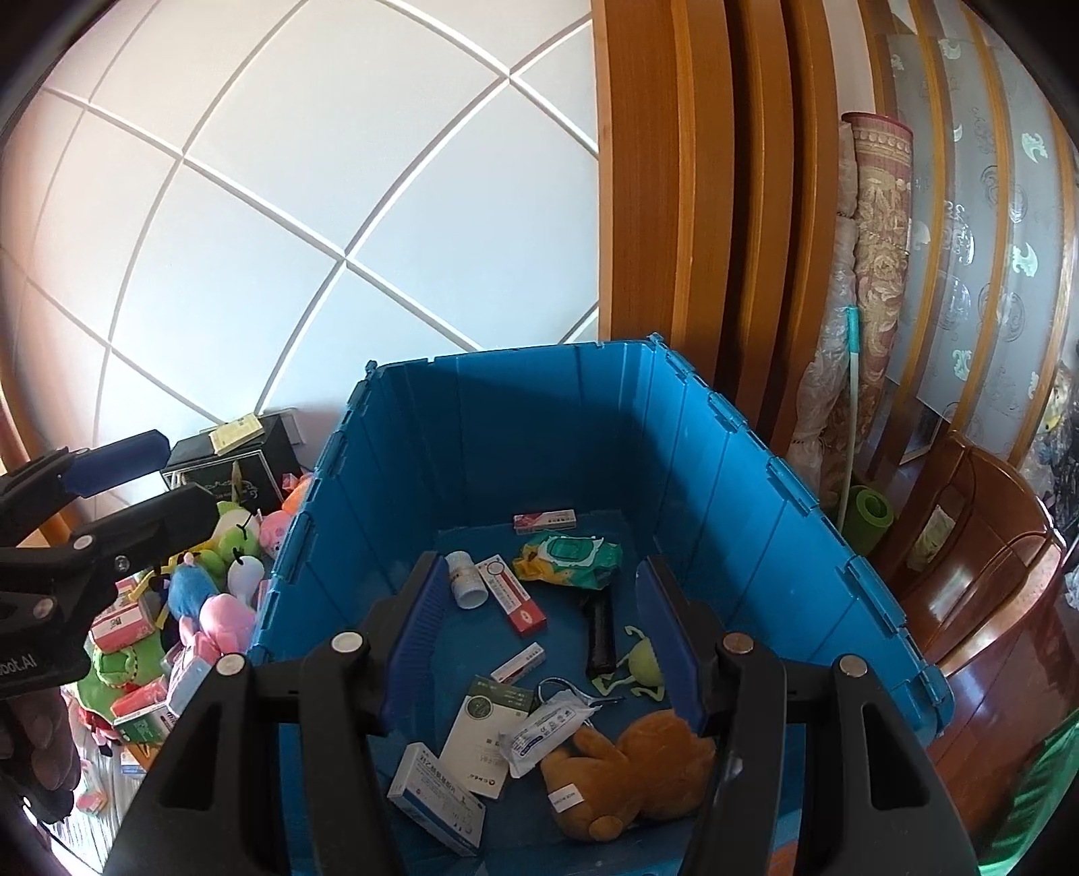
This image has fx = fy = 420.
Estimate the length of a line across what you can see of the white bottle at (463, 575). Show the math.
Actual span ~ 8.8 cm
Opposite edges: (455, 551), (475, 608)
Apparent span = sqrt((475 - 455)**2 + (608 - 551)**2) = 60 px
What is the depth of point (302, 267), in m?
0.583
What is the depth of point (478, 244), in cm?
64.7
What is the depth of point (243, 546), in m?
0.540
